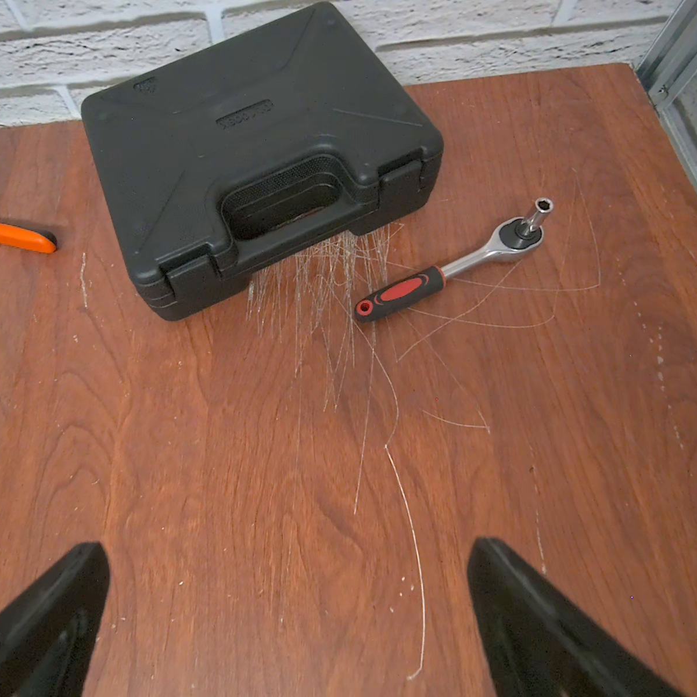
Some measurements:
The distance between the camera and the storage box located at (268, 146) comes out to 11in.
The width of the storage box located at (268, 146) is 9in.
